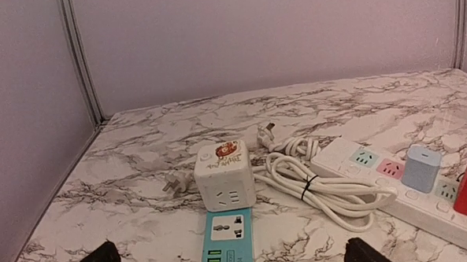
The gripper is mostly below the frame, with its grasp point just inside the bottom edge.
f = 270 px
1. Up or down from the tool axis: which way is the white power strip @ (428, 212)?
Down.
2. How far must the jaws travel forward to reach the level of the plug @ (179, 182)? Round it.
23 cm.
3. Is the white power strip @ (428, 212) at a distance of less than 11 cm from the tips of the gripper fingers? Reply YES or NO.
NO.
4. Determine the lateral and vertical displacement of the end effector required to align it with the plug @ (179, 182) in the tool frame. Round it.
Left: 7 cm and down: 14 cm.
